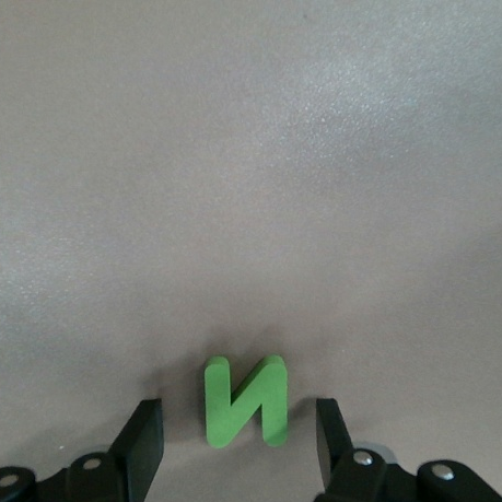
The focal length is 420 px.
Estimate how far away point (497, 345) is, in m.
0.163
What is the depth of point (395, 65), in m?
0.150
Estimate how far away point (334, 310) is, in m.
0.159
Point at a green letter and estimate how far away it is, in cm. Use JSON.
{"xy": [265, 387], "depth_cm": 15.1}
